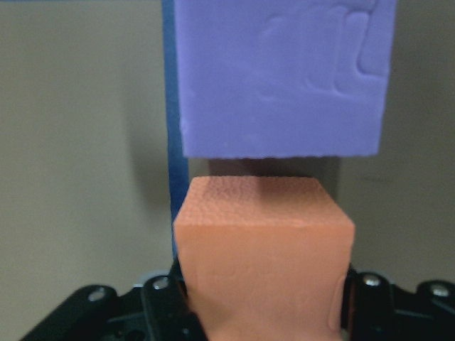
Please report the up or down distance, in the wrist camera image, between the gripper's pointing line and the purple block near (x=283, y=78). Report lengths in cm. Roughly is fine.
8 cm up.
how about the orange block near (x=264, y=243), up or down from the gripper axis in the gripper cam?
Up.
